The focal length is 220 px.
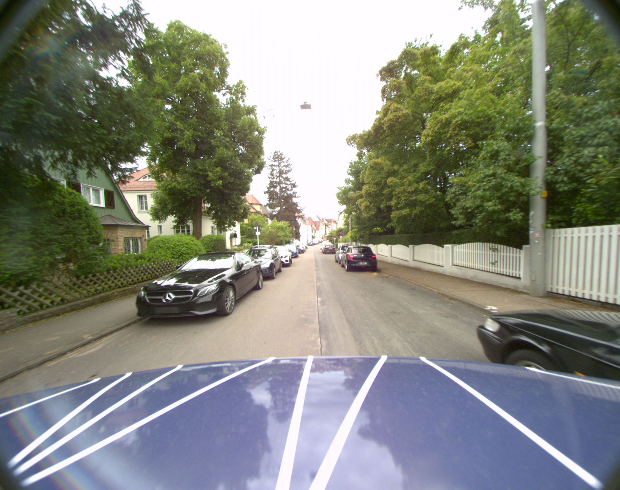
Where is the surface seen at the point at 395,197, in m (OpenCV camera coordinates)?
(4.09, -2.41, 10.54)

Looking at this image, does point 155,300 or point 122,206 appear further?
point 122,206

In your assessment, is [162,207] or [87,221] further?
[162,207]

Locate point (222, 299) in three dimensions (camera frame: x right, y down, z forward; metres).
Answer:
(-1.93, 1.14, 4.76)

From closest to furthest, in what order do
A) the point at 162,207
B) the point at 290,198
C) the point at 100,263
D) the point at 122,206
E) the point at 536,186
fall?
the point at 536,186
the point at 100,263
the point at 122,206
the point at 162,207
the point at 290,198

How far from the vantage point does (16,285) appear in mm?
4335

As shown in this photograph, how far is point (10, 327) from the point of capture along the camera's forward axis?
13.8ft

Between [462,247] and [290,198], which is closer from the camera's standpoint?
[462,247]

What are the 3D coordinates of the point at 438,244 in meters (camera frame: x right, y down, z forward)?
(6.24, -0.15, 10.68)

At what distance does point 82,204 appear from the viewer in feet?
27.9

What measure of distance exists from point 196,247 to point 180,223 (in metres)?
9.15

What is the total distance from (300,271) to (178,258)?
652cm

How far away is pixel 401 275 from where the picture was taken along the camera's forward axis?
1043 centimetres

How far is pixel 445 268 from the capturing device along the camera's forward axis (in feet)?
31.5

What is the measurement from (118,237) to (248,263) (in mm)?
9191

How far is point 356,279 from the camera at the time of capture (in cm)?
1004

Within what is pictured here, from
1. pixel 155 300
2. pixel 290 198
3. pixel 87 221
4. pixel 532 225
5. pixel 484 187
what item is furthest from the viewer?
pixel 290 198

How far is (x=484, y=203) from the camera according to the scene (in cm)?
574

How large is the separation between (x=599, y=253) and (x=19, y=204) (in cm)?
1220

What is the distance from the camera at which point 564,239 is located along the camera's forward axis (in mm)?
4919

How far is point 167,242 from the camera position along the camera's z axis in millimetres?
10759

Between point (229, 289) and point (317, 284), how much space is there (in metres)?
4.73

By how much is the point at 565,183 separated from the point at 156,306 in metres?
8.84
